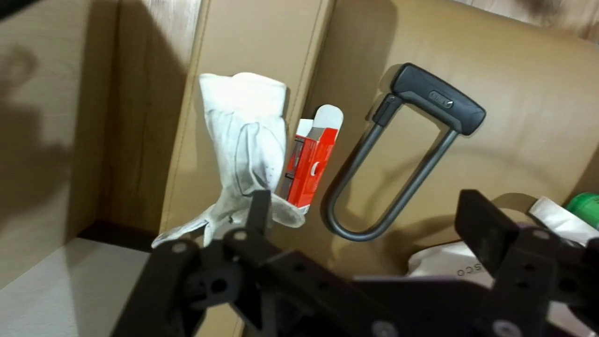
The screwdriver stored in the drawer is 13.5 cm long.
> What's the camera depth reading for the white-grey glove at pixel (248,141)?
around 27.7 cm
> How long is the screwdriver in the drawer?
13.5 cm
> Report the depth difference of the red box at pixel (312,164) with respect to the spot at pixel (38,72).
around -18.5 cm
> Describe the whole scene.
Several items lie on a brown cardboard surface, including a whitish glove, a small red and white box and a black U-lock. Part of a white package and something green show at the right edge. A black gripper reaches in from the bottom, and wood-grain surfaces are visible around the cardboard.
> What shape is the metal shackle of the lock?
It is a long, narrow U shape.
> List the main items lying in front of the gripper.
White glove, red box, black U-lock, white packaging, green object
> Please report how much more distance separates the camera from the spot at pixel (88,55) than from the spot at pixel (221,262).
around 72.2 cm
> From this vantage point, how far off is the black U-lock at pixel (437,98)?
around 49.0 cm
